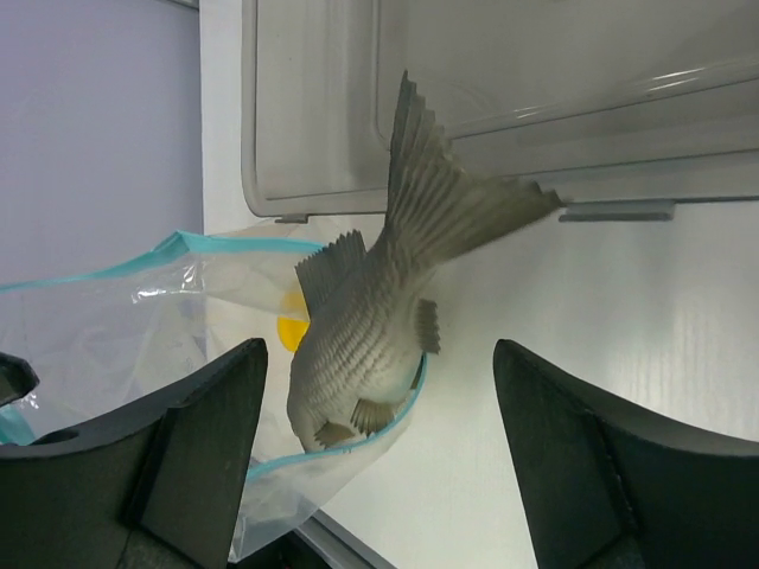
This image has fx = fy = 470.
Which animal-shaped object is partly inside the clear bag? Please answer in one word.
Fish

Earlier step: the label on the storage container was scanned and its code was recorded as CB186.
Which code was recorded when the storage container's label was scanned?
The recorded code was CB186.

If we only count the gripper's forward direction, how far is the grey fish located at <369, 326> from the fingertips?
0.017 meters

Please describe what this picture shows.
A grey fish lies partly inside a clear plastic bag with a turquoise edge on a white surface, beside a grey plastic container or lid, with two dark gripper fingers in the foreground.

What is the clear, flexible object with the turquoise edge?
It is a transparent plastic bag.

